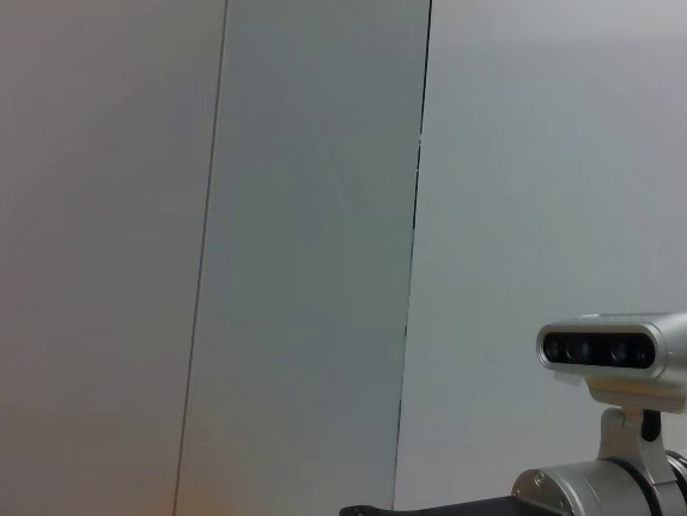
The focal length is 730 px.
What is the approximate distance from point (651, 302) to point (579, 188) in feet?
0.493

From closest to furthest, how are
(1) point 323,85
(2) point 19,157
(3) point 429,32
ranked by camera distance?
1. (2) point 19,157
2. (1) point 323,85
3. (3) point 429,32

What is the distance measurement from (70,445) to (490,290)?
0.548 meters

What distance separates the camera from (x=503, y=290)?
0.868m

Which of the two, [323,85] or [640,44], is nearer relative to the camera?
[323,85]

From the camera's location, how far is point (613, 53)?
33.26 inches

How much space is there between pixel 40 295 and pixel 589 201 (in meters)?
0.616

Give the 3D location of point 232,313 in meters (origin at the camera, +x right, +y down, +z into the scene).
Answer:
(-0.092, 0.046, 0.603)

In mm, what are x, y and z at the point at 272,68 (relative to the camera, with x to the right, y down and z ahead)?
(-63, -167, 648)

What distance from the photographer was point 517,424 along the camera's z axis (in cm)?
84.0

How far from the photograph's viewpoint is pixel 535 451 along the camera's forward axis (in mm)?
827

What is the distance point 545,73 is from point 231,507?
606mm

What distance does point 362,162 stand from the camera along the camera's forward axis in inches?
31.51

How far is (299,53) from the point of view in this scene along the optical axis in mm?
686

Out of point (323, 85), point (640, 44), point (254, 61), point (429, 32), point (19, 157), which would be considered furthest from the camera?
point (429, 32)

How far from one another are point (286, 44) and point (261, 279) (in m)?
0.215

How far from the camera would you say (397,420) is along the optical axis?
90.0cm

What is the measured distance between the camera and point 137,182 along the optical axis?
0.505 metres

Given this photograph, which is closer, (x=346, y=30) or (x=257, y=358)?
(x=257, y=358)

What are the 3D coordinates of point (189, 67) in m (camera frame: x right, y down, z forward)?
(-0.115, -0.142, 0.552)

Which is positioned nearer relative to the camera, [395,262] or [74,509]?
[74,509]

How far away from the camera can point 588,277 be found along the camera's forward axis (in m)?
0.828

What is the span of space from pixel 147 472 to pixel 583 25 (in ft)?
2.261
